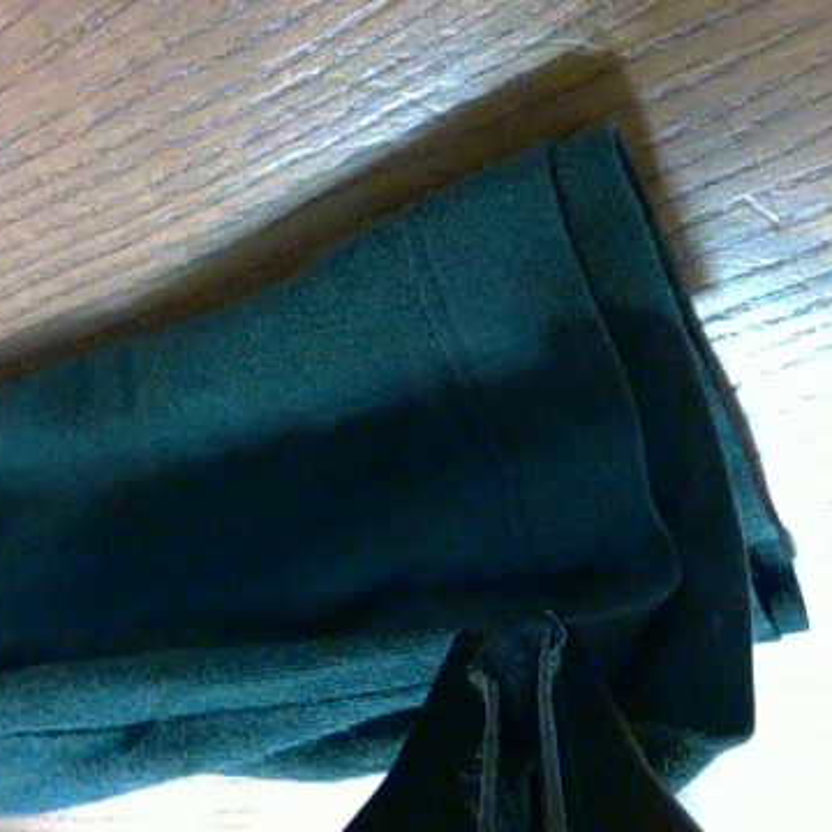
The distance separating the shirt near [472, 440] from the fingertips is 0.05 m.
